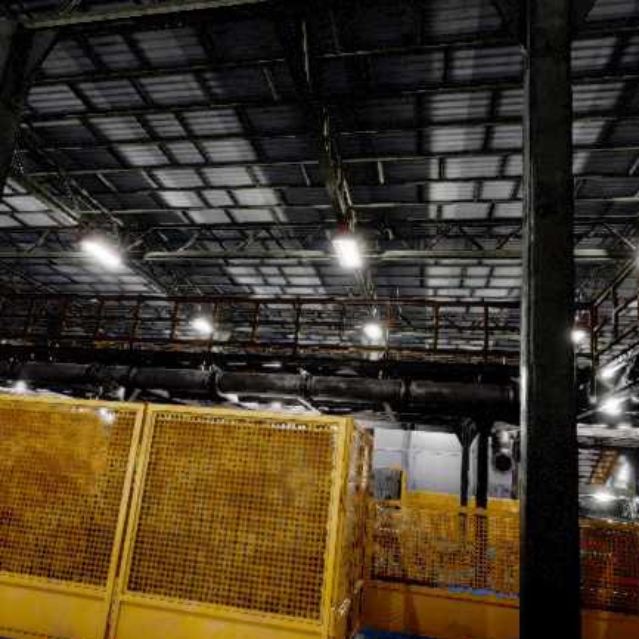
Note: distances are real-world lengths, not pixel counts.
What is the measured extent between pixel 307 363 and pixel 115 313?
19.0 meters

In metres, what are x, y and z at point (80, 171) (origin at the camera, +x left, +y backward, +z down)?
(6.44, -13.50, -3.85)

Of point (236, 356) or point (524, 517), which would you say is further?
point (236, 356)

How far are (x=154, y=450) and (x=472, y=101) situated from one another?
8.99 metres

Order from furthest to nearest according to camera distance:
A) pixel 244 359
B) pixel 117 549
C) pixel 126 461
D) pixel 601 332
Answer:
pixel 601 332
pixel 244 359
pixel 126 461
pixel 117 549

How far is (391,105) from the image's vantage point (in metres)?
10.2

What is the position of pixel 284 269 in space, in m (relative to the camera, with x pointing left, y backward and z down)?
(1.32, -18.26, -1.76)

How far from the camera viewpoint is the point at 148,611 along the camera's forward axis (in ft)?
12.9

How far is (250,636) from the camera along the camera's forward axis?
12.1 ft

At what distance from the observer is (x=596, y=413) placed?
10453 millimetres

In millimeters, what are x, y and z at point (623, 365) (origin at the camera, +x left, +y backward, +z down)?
(-5110, -7774, 810)

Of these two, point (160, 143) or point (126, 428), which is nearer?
point (126, 428)

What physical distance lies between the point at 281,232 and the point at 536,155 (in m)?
10.9

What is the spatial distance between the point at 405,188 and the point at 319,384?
6153 millimetres

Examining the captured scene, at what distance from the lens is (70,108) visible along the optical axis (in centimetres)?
1134

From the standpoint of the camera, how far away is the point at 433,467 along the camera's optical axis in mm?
32717

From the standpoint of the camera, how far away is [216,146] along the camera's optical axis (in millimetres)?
12020

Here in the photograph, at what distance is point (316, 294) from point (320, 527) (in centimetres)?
1613

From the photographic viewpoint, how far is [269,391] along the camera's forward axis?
9.64 metres

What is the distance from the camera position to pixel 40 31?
8003 mm

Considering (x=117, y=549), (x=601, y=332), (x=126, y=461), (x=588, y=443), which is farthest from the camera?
(x=601, y=332)

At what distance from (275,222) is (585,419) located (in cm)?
1017

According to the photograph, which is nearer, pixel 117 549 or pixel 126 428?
pixel 117 549
